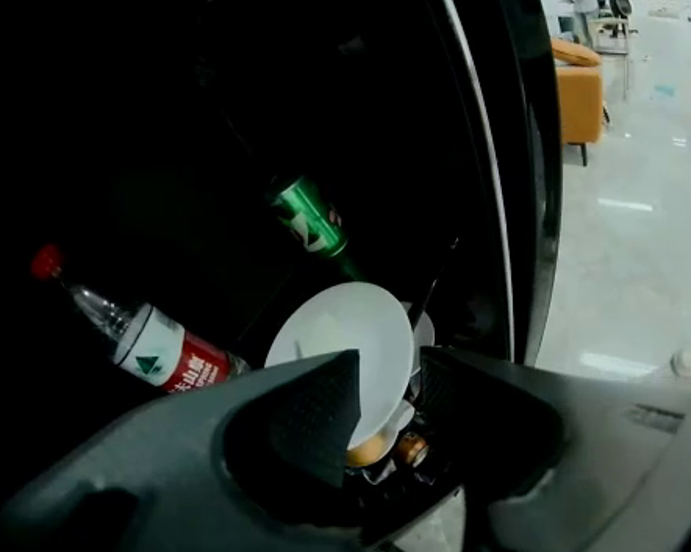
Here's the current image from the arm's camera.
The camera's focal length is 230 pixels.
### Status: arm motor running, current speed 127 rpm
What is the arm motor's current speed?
127 rpm

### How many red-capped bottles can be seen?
There is one red-capped bottle.

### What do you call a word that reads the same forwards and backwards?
It is called a palindrome.

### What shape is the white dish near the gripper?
Round

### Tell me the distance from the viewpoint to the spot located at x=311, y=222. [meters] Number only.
0.280

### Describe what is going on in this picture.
A gripper is held over a dark space containing a bottle, a green can, a white dish and some other items, with a shiny pale floor and an orange seat off to the right.

